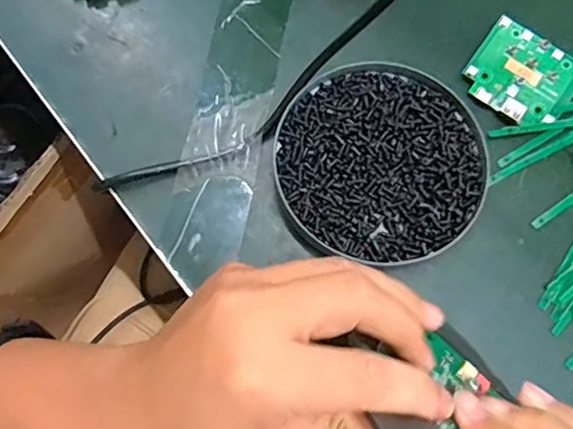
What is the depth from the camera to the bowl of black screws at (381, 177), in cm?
31.6
